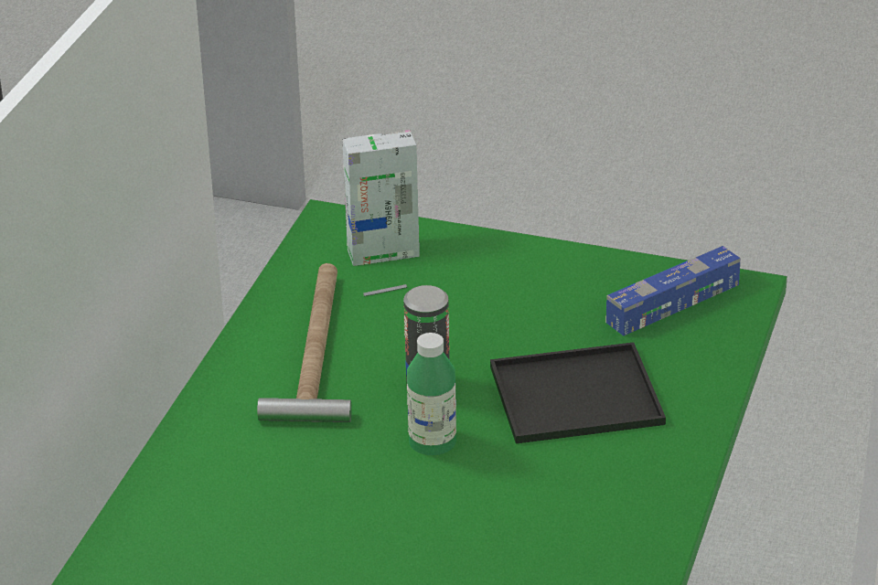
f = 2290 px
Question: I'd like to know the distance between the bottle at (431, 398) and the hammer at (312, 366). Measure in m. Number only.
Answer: 0.21

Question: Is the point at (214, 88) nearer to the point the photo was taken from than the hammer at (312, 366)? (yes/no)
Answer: no

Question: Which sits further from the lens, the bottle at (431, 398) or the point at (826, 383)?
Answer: point at (826, 383)

